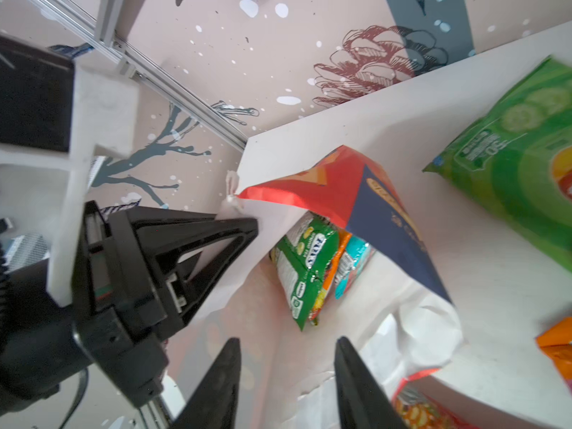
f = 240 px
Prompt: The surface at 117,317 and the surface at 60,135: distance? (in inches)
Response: 2.6 inches

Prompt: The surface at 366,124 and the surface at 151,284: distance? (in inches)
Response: 17.7 inches

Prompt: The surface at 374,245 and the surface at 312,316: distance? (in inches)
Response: 8.4 inches

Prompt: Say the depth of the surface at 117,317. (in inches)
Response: 3.8 inches

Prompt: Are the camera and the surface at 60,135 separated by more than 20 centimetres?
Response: no

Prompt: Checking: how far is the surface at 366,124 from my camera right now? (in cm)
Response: 45.3 centimetres

